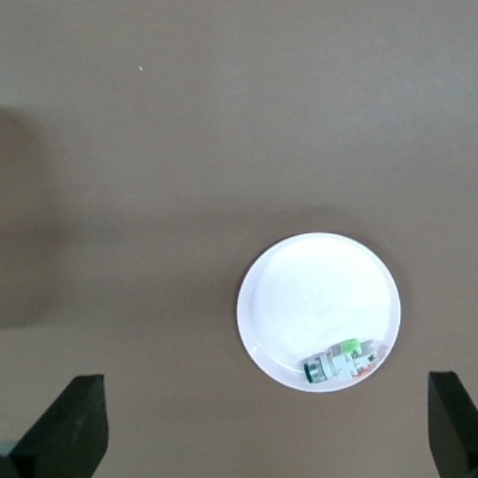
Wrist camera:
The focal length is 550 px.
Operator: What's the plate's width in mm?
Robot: To fit around the plate, the fingers should spread 183 mm.
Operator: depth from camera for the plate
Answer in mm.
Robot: The depth at the plate is 624 mm.
